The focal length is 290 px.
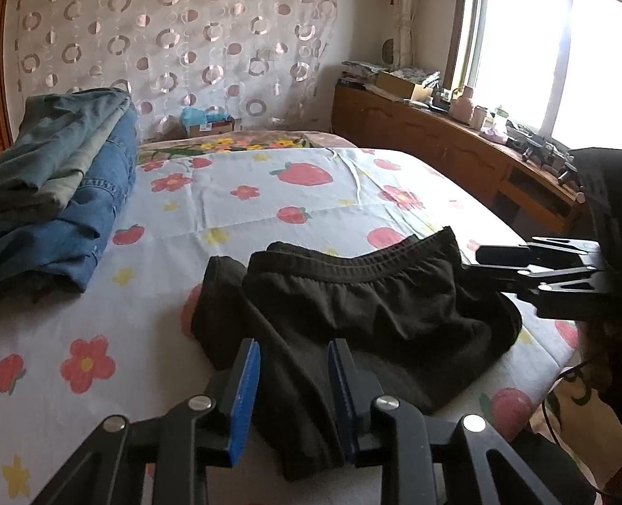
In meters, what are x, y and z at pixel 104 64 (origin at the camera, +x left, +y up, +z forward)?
(1.246, 1.220, 1.181)

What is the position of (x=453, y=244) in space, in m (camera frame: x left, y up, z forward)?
(-0.122, 0.008, 0.229)

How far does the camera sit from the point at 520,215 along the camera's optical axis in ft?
4.530

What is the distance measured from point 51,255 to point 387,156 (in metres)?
0.524

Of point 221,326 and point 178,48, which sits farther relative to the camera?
point 178,48

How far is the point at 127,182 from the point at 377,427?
302 millimetres

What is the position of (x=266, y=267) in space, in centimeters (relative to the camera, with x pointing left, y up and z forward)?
(2.7, -0.9, 17.3)

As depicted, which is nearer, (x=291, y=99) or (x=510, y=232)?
(x=510, y=232)

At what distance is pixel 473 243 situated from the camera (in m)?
0.318

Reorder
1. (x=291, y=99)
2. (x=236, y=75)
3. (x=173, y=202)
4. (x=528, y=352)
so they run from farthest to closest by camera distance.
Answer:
(x=291, y=99)
(x=236, y=75)
(x=173, y=202)
(x=528, y=352)

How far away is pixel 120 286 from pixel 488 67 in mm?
2227

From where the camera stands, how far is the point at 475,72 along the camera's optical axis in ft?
4.875

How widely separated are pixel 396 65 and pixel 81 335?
2346 millimetres

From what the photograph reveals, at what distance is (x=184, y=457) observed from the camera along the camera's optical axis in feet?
0.159

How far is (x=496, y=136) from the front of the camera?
1.204 meters

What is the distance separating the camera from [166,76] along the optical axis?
1.473 m

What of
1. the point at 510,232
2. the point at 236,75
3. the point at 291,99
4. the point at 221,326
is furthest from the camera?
the point at 291,99

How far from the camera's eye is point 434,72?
1.616m

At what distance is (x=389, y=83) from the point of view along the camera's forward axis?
1.656 m

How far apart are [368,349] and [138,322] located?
0.156m

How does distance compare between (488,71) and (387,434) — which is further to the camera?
(488,71)

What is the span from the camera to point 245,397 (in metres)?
0.079

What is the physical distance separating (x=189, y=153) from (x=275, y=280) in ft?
3.812
